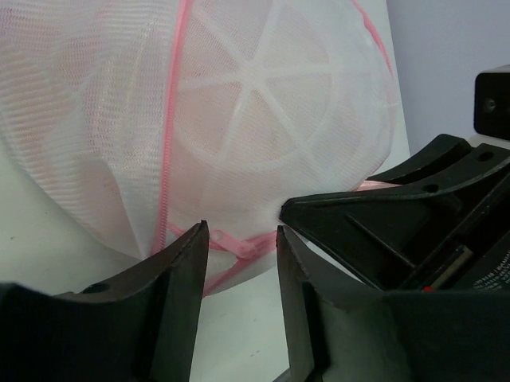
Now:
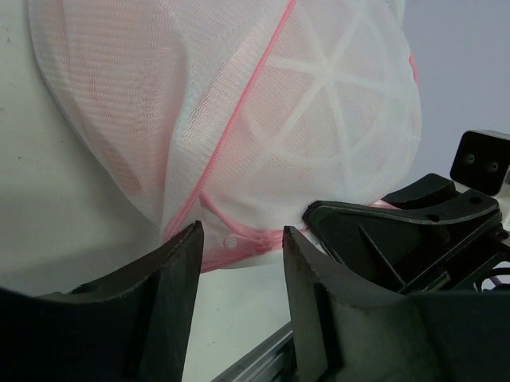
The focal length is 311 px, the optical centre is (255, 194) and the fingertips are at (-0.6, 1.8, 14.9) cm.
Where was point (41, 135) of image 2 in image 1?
[29, 213]
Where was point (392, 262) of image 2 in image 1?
[400, 244]
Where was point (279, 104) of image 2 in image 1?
[211, 122]
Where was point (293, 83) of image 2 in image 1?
[219, 97]
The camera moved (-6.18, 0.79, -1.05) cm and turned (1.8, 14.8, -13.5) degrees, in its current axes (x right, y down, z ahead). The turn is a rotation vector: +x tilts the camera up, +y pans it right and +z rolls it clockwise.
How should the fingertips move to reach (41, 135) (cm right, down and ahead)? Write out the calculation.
Same point in image 1: (29, 213)
Lens distortion: small
Without the rotation = (29, 213) rotated by (-1.8, -14.8, 13.5) degrees = (-124, 150)
Disparity in x = -124 - 41 = -165 px
Pixels from centre = -124 - 255 = -379 px
Depth = (focal length * move right - pixels from centre * move ahead) / disparity = (311 * (-6.18) - (-379) * (-1.05)) / (-165) = (-1921.98 - 397.95) / (-165) = -2319.93 / (-165) = 14.1 cm
Right of the camera = (x - centre x) * depth / focal length = (41 - 255) * 14.1 / 311 = -9.7 cm
Down from the camera = (y - centre y) * depth / focal length = (135 - 194) * 14.1 / 311 = -2.7 cm
From the fingertips = (right, down, depth) - fingertips = (-9.7, -2.7, 14.1) - (-0.6, 1.8, 14.9) = (-9.1, -4.5, -0.8) cm
Between the fingers? no
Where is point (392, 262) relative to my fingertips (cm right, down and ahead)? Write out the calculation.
Same point in image 1: (400, 244)
Lens distortion: small
Without the rotation = (400, 244) rotated by (-1.8, -14.8, 13.5) degrees = (297, 271)
Disparity in x = 297 - 392 = -95 px
Pixels from centre = 297 - 255 = 42 px
Depth = (focal length * move right - pixels from centre * move ahead) / disparity = (311 * (-6.18) - 42 * (-1.05)) / (-95) = (-1921.98 - (-44.1)) / (-95) = -1877.88 / (-95) = 19.8 cm
Right of the camera = (x - centre x) * depth / focal length = (392 - 255) * 19.8 / 311 = 8.7 cm
Down from the camera = (y - centre y) * depth / focal length = (262 - 194) * 19.8 / 311 = 4.3 cm
From the fingertips = (right, down, depth) - fingertips = (8.7, 4.3, 19.8) - (-0.6, 1.8, 14.9) = (9.3, 2.5, 4.9) cm
Between the fingers? no
